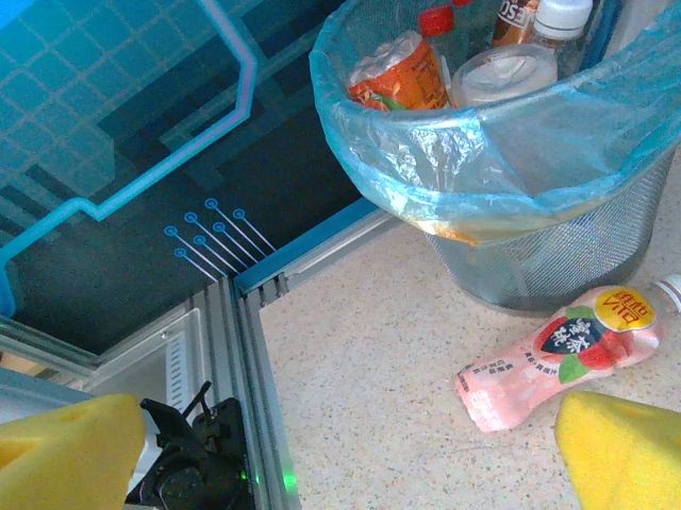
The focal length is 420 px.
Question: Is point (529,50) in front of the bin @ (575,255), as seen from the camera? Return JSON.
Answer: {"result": true}

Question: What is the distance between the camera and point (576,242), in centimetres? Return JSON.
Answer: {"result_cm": 31.9}

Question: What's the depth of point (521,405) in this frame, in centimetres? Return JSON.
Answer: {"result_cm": 33.8}

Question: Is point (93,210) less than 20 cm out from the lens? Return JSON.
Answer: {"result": false}

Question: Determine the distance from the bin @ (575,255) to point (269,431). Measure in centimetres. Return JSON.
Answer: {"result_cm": 37.9}

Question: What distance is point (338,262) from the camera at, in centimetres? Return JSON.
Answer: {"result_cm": 58.8}

